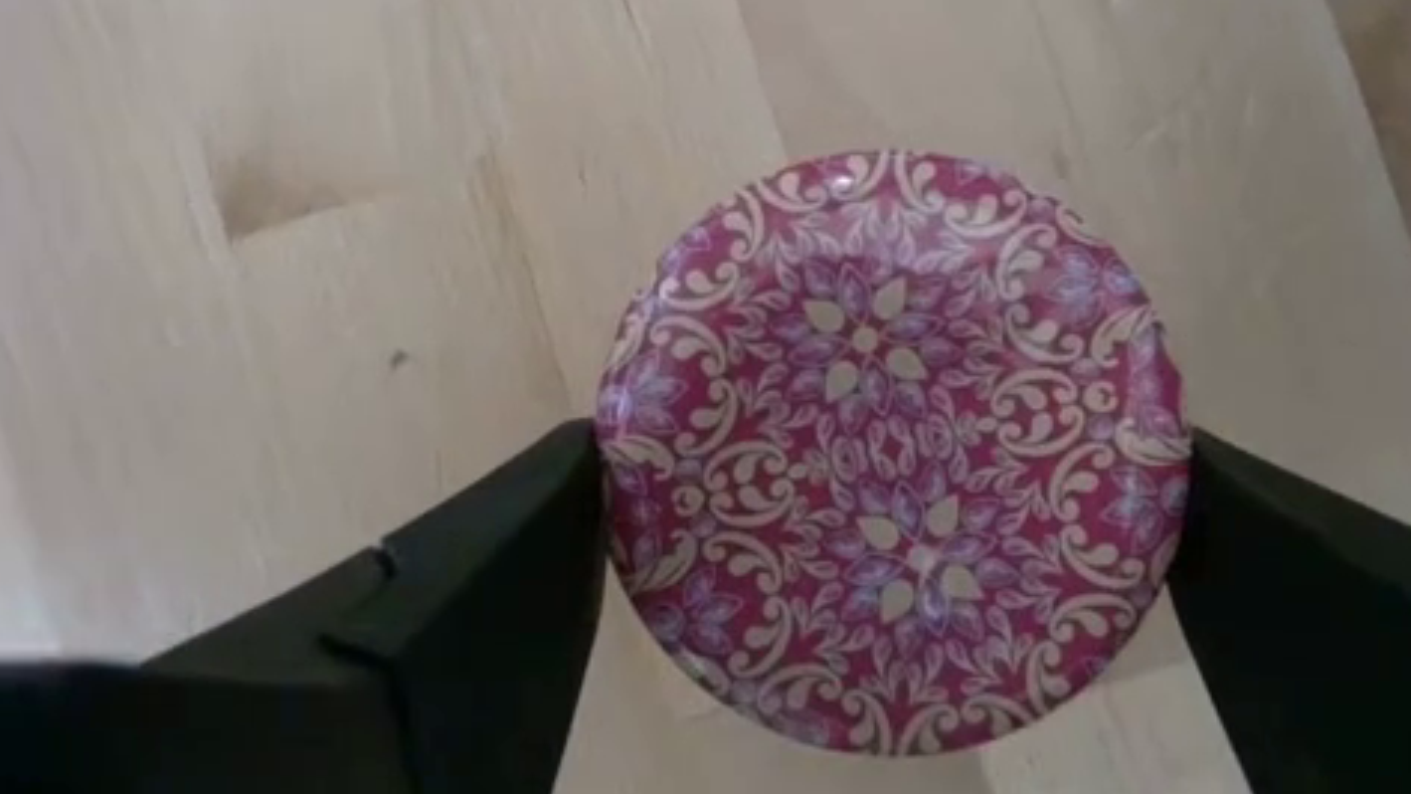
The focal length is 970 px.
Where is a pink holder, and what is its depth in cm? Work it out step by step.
Pixel: (890, 452)
Endpoints: (854, 152), (936, 752)
Span in pixels = √((936 - 854)² + (752 - 152)²) = 606 px
Physical span ≈ 6.2 cm
Distance from the camera = focal length × physical span / span in pixels = 970 × 6.2 / 606 = 9.9 cm
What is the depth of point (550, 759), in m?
0.087
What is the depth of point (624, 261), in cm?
16.2
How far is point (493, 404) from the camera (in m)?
0.162
